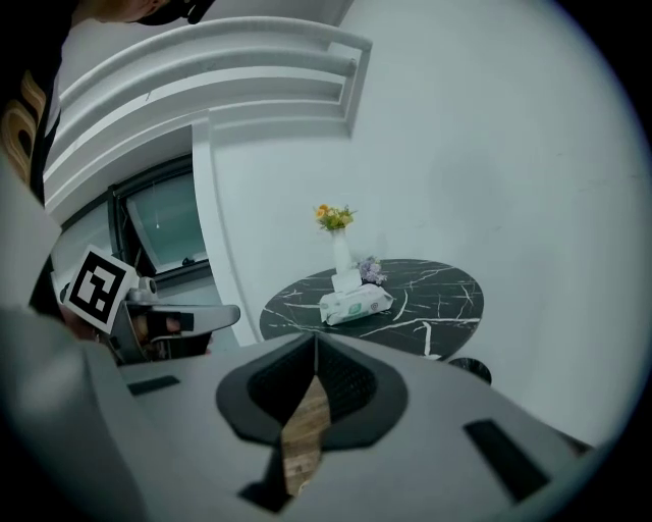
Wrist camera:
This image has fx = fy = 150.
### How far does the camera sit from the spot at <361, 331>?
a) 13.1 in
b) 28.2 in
a) 13.1 in

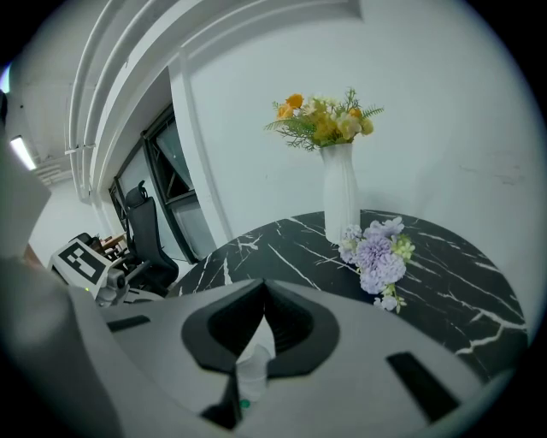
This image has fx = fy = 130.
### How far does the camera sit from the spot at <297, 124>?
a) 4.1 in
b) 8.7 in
b) 8.7 in

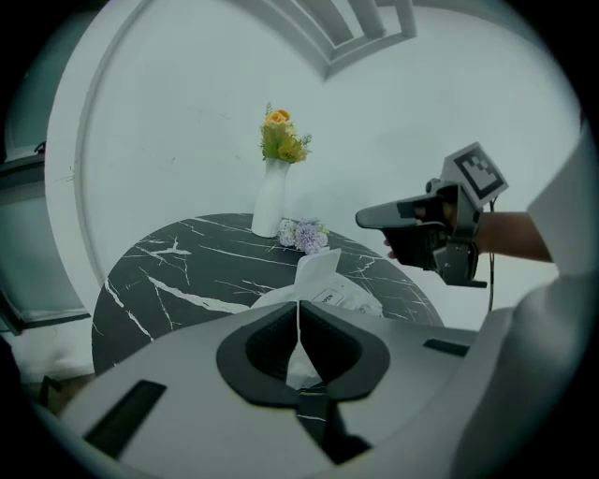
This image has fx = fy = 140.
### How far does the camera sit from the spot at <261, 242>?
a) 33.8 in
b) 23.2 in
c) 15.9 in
c) 15.9 in

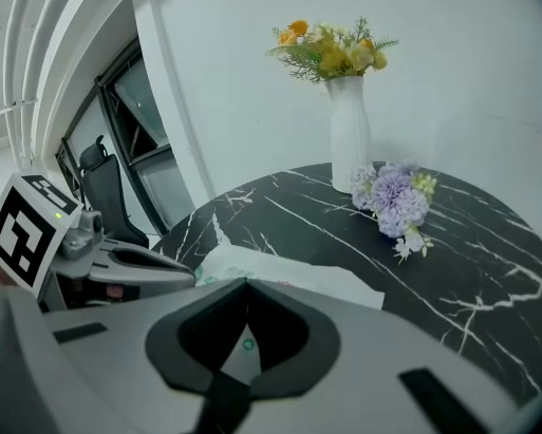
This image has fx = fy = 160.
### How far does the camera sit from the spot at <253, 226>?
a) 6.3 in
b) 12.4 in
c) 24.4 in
b) 12.4 in

